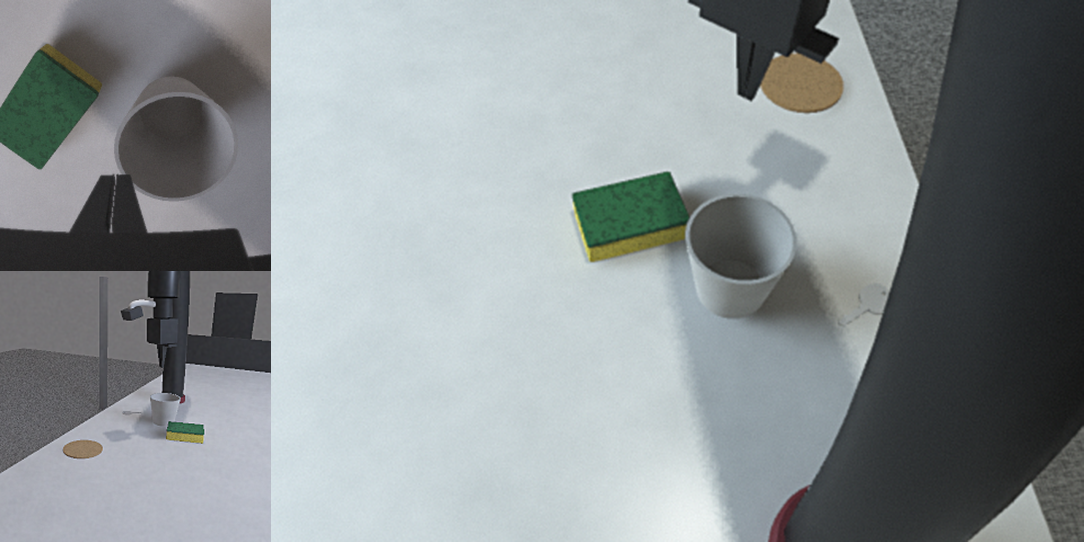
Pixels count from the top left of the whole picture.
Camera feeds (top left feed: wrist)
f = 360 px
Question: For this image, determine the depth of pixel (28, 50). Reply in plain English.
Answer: The camera's distance to pixel (28, 50) comes out to 0.290 m.

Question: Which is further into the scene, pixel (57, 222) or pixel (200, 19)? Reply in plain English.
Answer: Looking at pixel (57, 222) and pixel (200, 19), the one further back is pixel (57, 222).

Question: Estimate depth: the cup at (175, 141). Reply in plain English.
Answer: Judging by eye, the cup at (175, 141) is 0.312 m from the camera.

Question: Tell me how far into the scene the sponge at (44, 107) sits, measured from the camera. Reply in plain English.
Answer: Measured from the camera, the sponge at (44, 107) is 0.282 m away.

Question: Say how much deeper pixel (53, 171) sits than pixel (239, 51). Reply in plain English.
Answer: The front-to-back separation from pixel (239, 51) back to pixel (53, 171) is 0.059 m.

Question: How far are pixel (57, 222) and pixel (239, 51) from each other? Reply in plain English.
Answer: distance from pixel (57, 222) to pixel (239, 51) is roughly 0.252 m

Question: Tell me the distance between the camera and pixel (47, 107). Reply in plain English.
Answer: The depth of pixel (47, 107) is 0.281 m.

